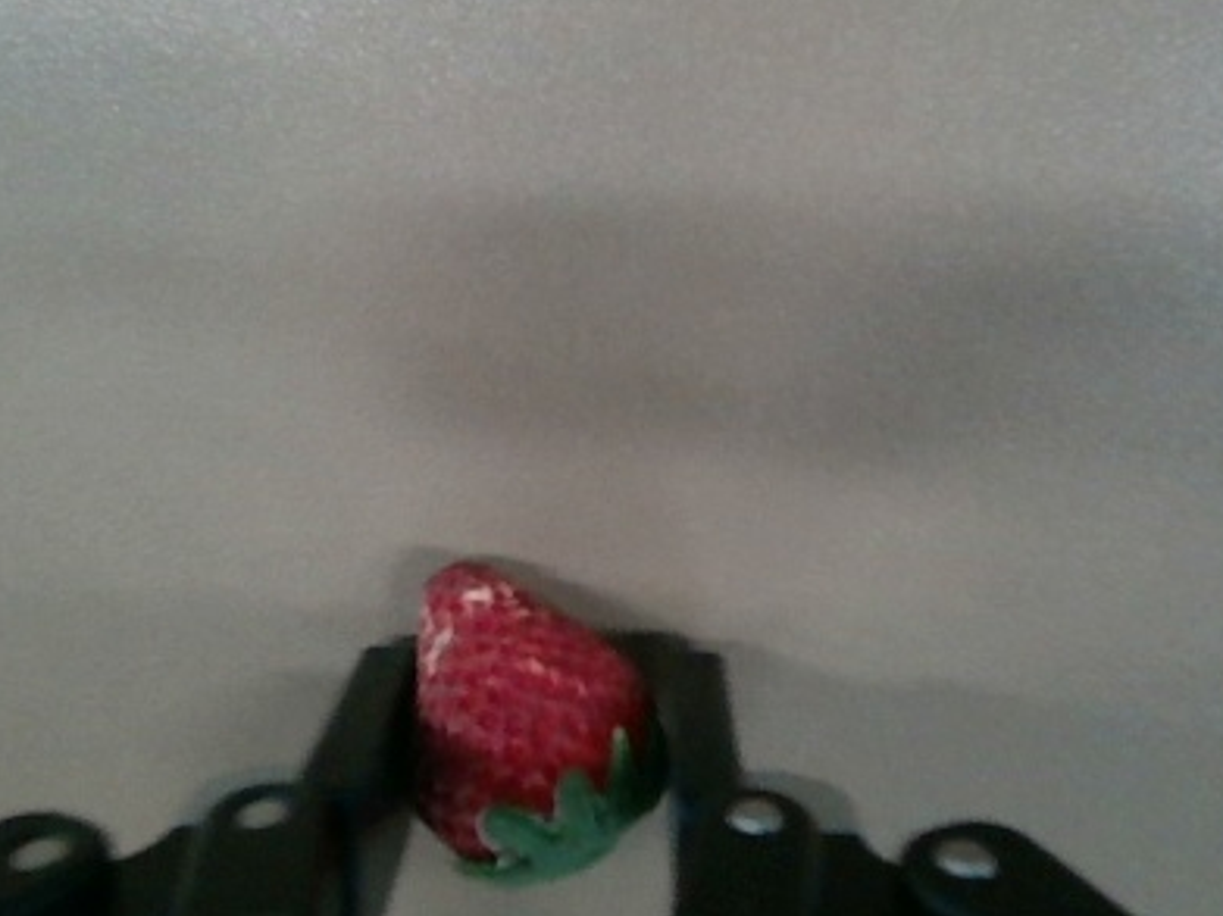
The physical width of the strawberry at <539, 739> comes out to 28 millimetres.
